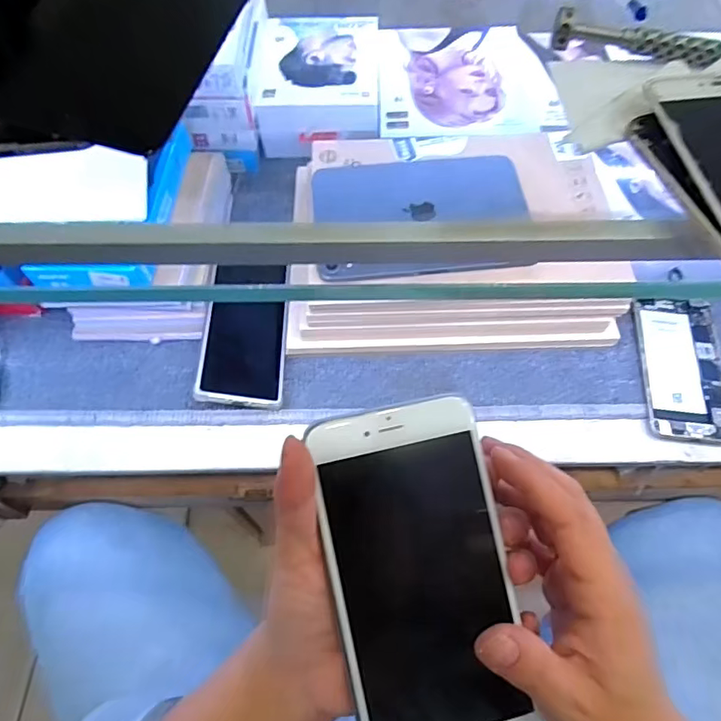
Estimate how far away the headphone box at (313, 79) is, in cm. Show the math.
Edges: (306, 17), (306, 157)
Physical span ~ 16.9 cm
Apparent span = 157 - 17 = 140 px
Focal length ~ 520 px
Distance from the camera = focal length * physical span / apparent span = 520 * 16.9 / 140 = 62.8 cm
